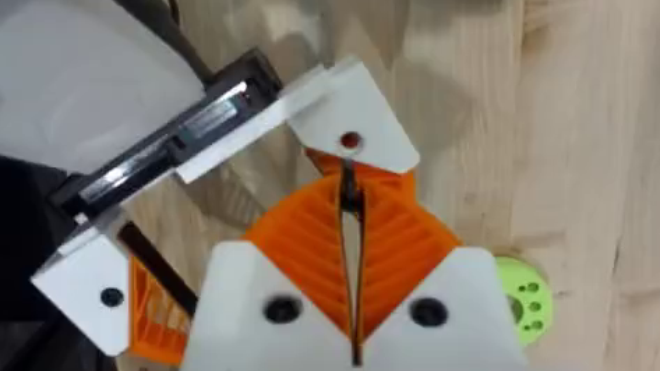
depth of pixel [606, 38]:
37 cm
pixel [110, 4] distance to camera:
15 cm
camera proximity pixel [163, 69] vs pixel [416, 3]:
pixel [163, 69]
